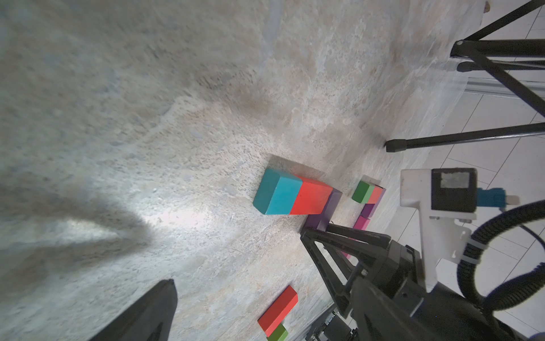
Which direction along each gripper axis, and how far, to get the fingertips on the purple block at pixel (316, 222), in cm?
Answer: right by 5.5 cm / down by 4.2 cm / forward by 9.9 cm
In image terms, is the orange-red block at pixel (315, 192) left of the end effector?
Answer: nope
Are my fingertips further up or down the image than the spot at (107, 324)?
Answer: up
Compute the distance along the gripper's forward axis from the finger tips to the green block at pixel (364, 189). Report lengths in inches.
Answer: around 7.1 in
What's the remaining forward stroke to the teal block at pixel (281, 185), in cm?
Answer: around 5.4 cm
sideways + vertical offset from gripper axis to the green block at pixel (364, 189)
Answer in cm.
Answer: right by 14.7 cm / down by 5.2 cm
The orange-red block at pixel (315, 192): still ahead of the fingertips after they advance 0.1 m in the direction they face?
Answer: nope
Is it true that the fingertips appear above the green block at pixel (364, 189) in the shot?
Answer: nope
